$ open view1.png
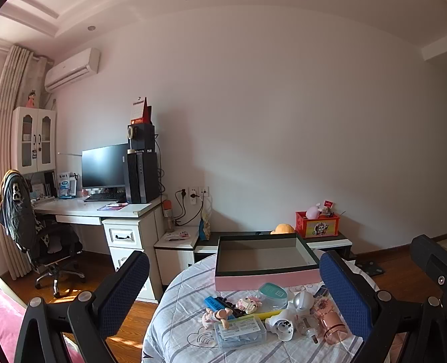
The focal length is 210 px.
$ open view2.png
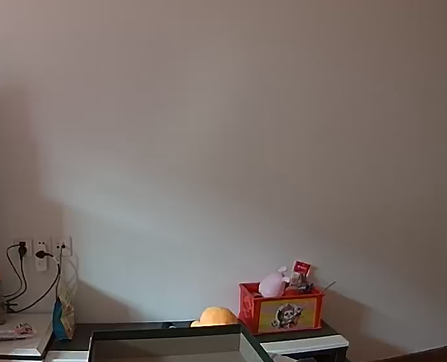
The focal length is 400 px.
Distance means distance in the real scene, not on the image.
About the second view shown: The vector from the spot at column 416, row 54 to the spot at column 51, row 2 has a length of 73 inches.
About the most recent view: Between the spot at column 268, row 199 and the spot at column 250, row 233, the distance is 7 inches.
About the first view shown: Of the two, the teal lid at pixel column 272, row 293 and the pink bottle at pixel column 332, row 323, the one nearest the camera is the pink bottle.
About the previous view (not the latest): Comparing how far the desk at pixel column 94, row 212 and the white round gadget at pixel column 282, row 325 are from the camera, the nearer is the white round gadget.
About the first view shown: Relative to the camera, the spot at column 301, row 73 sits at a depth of 59 inches.
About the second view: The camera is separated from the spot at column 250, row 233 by 67 inches.
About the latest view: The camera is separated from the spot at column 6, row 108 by 57 inches.
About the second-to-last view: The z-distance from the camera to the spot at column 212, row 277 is 20 inches.
